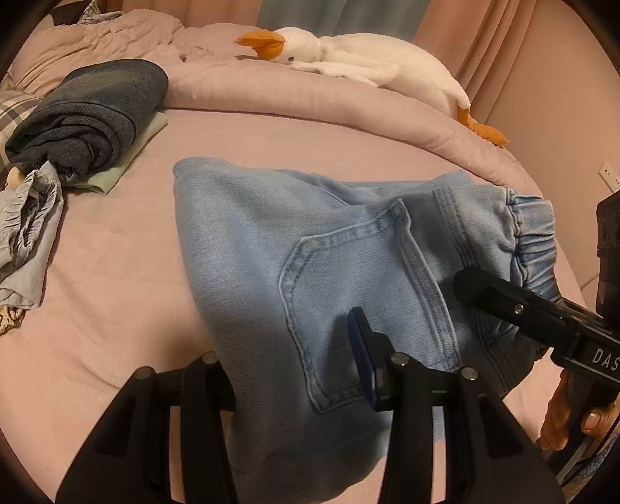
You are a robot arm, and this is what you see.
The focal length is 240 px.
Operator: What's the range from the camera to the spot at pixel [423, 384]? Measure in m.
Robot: 0.063 metres
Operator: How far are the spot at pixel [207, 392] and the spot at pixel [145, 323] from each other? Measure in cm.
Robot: 8.7 centimetres
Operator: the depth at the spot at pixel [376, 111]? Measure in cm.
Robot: 32.5 centimetres
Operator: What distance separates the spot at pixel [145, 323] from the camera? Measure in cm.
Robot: 11.7 centimetres
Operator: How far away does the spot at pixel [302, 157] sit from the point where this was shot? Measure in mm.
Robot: 258 millimetres
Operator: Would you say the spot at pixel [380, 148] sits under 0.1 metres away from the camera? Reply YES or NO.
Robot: NO
